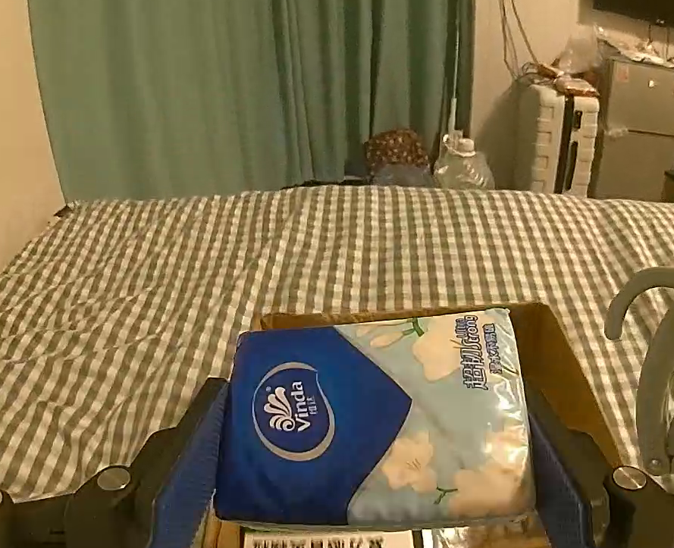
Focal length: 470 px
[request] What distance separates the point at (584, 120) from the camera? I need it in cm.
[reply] 159.1 cm.
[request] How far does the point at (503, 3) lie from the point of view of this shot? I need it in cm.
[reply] 178.0 cm.
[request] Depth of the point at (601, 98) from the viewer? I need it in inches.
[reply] 64.0 in.
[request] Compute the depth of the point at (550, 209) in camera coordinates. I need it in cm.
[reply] 58.5 cm.
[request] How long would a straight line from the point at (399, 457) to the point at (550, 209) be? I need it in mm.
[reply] 580 mm.
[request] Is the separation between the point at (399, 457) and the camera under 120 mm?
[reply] Yes.
